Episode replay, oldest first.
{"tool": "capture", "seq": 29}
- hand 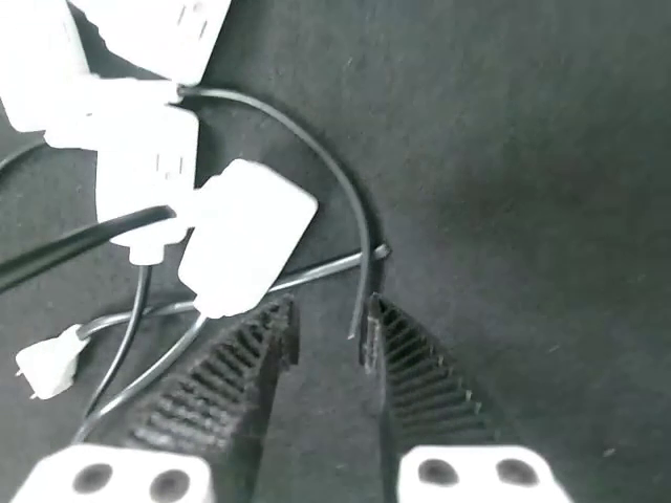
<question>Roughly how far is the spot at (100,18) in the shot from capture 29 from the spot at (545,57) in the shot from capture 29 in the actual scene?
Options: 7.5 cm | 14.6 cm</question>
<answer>14.6 cm</answer>
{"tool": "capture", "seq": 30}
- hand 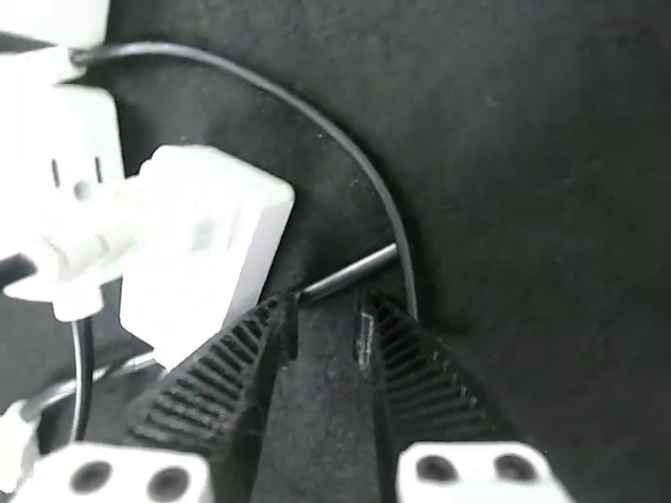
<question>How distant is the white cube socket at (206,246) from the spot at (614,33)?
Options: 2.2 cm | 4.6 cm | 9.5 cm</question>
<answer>9.5 cm</answer>
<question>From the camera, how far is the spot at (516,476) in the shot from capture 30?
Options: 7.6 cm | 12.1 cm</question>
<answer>7.6 cm</answer>
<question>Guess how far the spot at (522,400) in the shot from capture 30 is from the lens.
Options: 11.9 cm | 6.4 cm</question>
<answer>11.9 cm</answer>
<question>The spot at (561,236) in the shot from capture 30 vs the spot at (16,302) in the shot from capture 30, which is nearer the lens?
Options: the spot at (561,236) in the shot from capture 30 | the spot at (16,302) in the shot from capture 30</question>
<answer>the spot at (561,236) in the shot from capture 30</answer>
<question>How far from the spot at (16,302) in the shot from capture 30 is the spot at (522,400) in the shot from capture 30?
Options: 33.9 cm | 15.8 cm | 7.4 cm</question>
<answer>15.8 cm</answer>
